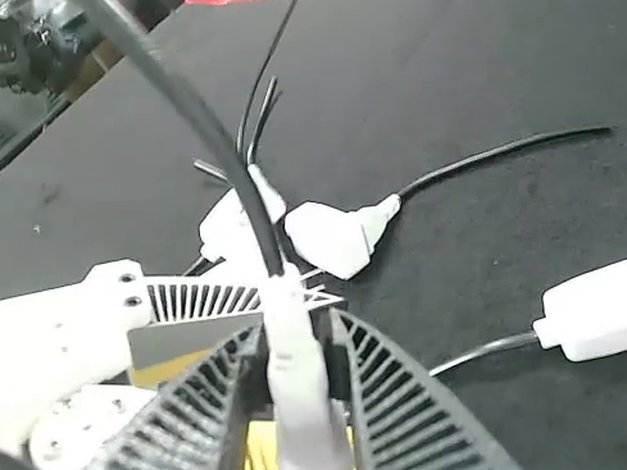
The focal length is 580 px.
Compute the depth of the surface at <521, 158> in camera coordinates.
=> roughly 0.321 metres
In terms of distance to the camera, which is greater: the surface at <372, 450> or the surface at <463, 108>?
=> the surface at <463, 108>
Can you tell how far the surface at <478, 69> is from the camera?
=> roughly 0.388 metres
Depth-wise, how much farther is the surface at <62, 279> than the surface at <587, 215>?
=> roughly 0.157 metres
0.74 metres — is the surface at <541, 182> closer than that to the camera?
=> yes
